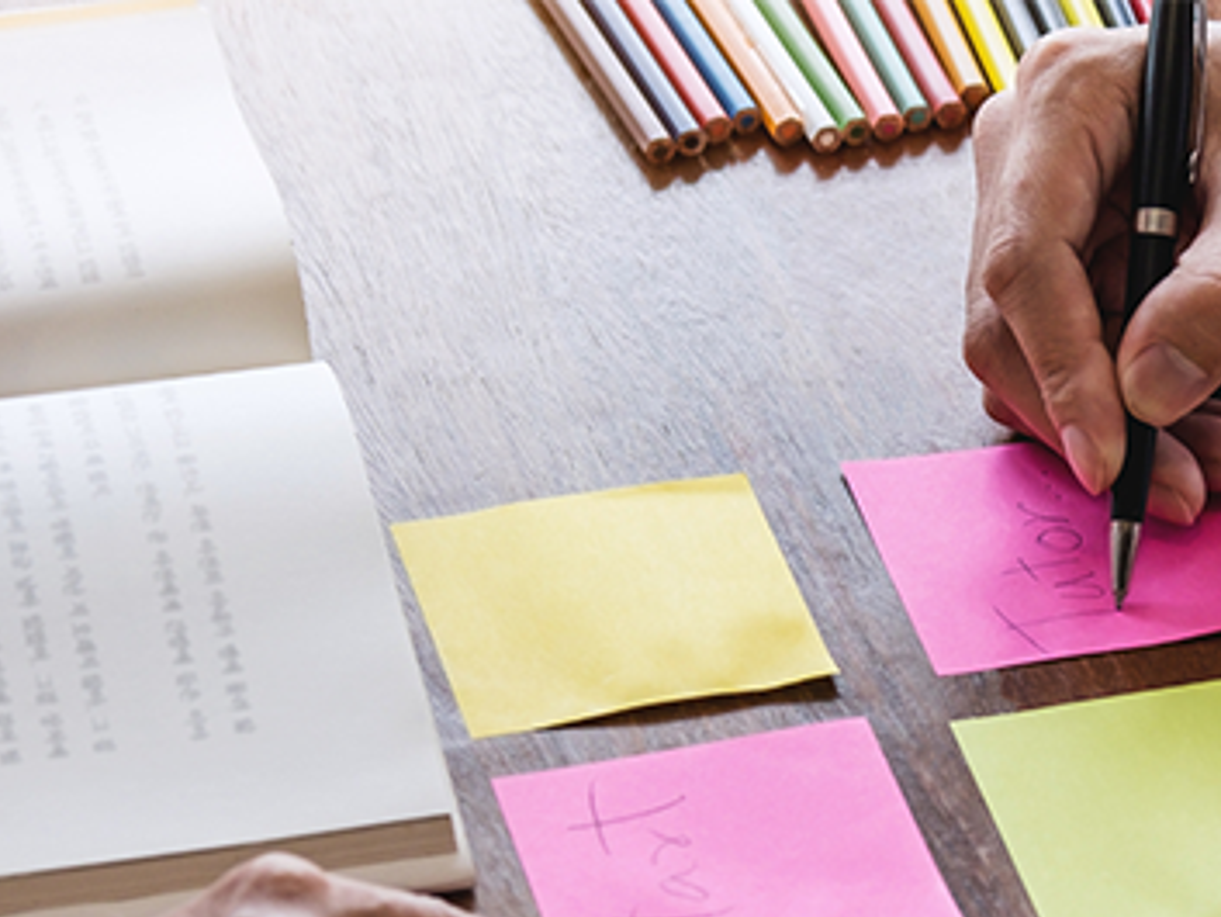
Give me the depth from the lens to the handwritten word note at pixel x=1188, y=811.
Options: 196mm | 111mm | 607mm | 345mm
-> 607mm
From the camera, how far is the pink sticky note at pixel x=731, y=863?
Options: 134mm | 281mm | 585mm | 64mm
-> 585mm
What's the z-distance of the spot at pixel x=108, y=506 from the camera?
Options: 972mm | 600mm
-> 600mm
